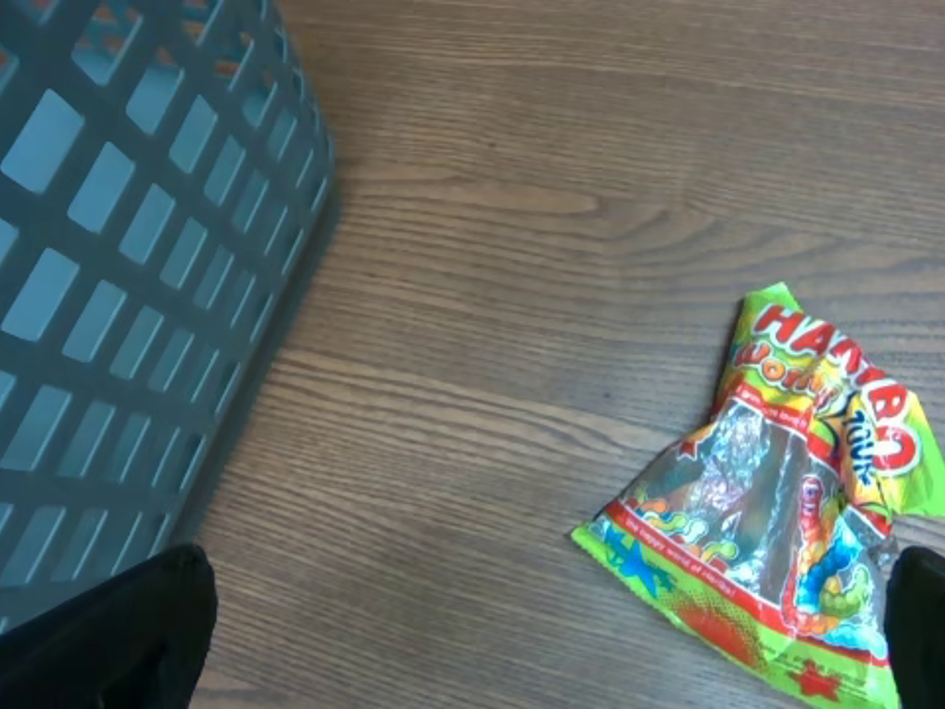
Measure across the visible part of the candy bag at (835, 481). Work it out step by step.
Real size ~ 13.4 cm
Opposite edges: (715, 645), (904, 389)
Apparent size = sqrt((904 - 715)**2 + (645 - 389)**2) = 318 px
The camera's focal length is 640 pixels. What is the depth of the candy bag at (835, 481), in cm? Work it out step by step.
Depth = focal length * real size / apparent size = 640 * 13.4 / 318 = 27.0 cm
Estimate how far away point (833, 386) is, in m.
0.273
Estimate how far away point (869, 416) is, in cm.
26.6
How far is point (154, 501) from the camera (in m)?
0.263
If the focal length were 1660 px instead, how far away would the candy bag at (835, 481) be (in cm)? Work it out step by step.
Depth = focal length * real size / apparent size = 1660 * 13.4 / 318 = 69.9 cm
